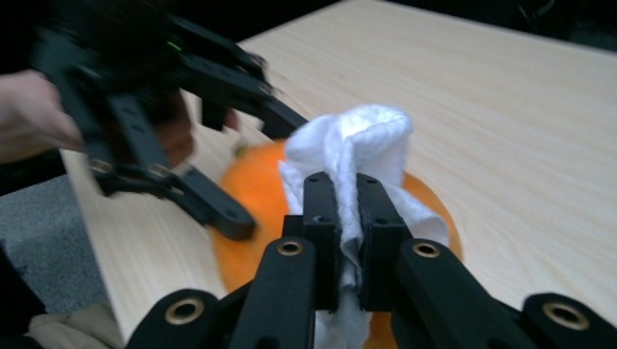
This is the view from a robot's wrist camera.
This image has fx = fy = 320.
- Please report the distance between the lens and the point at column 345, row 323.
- Close to 7.9 centimetres.
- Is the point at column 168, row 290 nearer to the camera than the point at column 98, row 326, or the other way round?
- The closer one is the point at column 168, row 290.
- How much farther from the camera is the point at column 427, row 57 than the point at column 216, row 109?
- The point at column 427, row 57 is 23.7 centimetres farther back.
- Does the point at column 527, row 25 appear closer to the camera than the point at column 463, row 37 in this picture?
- no
